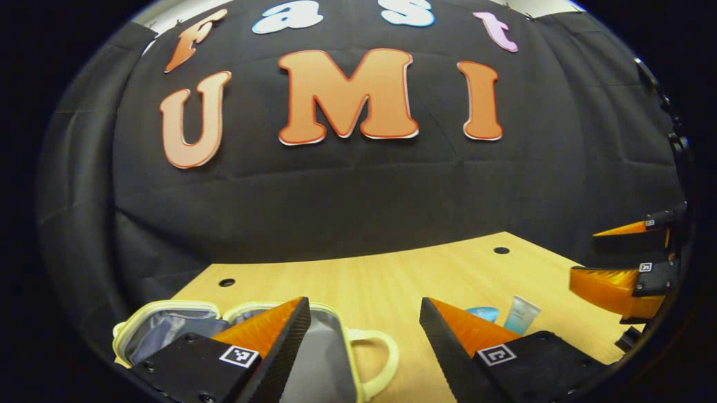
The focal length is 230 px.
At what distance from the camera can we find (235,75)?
48.8 cm

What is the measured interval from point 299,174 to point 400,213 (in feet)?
1.08

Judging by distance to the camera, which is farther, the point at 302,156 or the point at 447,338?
the point at 302,156

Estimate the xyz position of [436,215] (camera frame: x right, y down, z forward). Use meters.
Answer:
(0.255, 0.052, 0.685)

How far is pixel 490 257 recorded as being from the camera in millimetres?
593

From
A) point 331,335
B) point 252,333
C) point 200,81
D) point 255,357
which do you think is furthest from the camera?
point 200,81

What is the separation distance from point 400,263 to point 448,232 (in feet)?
0.70

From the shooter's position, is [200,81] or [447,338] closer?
[447,338]

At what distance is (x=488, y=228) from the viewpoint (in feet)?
2.39

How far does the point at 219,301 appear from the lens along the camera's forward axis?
445 millimetres

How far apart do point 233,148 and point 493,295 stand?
2.666ft

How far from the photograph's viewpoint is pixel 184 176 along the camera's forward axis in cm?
55.0

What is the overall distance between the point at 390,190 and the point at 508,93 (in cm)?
62.0

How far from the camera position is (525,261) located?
521 millimetres

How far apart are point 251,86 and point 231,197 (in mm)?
378

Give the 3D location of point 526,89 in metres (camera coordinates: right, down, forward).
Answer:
(0.650, -0.508, 0.569)

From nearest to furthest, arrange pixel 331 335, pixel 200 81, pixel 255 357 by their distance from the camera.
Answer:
pixel 255 357, pixel 331 335, pixel 200 81

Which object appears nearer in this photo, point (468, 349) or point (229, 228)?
point (468, 349)

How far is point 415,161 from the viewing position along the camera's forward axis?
0.63 meters

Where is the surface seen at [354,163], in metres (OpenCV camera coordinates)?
(-0.011, -0.120, 0.614)

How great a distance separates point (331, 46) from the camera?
485 millimetres

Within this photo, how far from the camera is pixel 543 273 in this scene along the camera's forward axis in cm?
43.2

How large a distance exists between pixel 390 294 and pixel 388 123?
509mm
